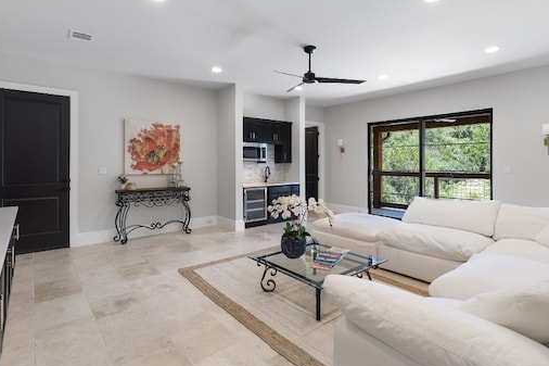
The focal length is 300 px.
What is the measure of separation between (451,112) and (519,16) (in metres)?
2.78

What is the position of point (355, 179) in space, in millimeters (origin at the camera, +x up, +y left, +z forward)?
(90, -1966, 7229)

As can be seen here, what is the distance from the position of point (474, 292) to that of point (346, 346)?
1.09 meters

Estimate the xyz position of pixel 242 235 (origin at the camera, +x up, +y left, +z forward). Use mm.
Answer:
(-903, 551, 5387)

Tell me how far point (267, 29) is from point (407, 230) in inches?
106

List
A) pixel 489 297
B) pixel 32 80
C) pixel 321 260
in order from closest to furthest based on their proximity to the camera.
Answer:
1. pixel 489 297
2. pixel 321 260
3. pixel 32 80

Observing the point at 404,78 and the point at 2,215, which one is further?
the point at 404,78

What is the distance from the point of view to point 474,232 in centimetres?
318

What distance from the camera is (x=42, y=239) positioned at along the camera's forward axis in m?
4.50

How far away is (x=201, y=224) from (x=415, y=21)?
15.8 feet

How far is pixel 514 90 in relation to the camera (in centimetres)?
468

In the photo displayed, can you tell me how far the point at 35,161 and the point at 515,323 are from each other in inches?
213

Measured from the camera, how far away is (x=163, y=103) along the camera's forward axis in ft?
17.7

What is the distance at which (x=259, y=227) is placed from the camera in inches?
237

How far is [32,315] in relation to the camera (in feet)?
8.82

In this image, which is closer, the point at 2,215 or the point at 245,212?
the point at 2,215

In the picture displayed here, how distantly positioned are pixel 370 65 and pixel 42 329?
4730mm

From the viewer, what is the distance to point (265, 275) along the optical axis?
10.6 feet

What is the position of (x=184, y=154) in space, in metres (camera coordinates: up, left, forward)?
(0.54, 1.66, 5.70)

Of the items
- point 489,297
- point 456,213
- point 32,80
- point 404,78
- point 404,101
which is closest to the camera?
point 489,297

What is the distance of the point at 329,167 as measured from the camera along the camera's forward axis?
7835mm

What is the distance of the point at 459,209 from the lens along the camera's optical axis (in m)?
3.41

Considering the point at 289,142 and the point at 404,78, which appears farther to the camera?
the point at 289,142
